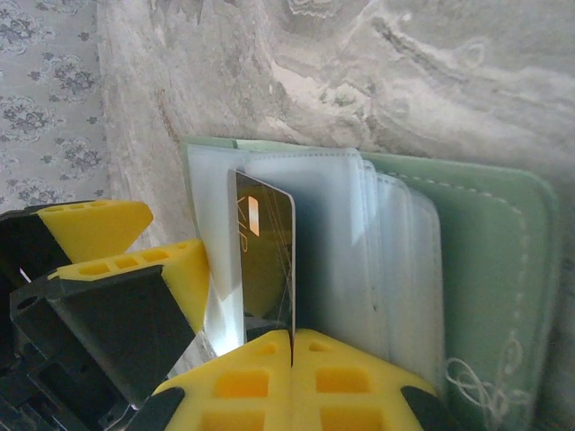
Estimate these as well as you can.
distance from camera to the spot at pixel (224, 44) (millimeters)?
137

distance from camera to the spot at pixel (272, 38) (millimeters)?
108

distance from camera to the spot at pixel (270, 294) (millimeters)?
110

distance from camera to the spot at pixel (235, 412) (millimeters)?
59

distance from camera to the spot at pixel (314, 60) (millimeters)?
92

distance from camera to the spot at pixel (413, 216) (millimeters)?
66

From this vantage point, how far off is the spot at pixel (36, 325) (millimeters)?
113

